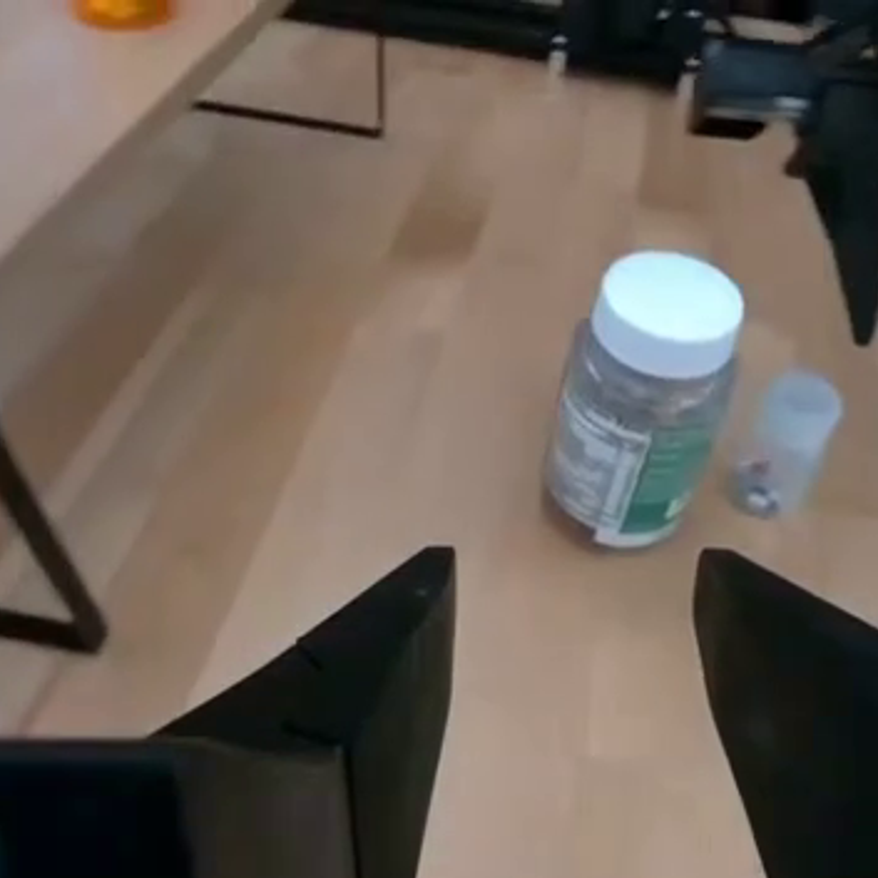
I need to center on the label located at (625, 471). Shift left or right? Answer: Right.
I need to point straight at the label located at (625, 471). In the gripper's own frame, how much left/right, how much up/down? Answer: Right: 3.5 cm and down: 5.2 cm.
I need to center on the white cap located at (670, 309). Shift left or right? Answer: Right.
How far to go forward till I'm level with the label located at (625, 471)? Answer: Roughly 18.2 cm.
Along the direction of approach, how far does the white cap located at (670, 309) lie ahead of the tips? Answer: Roughly 17.4 cm.
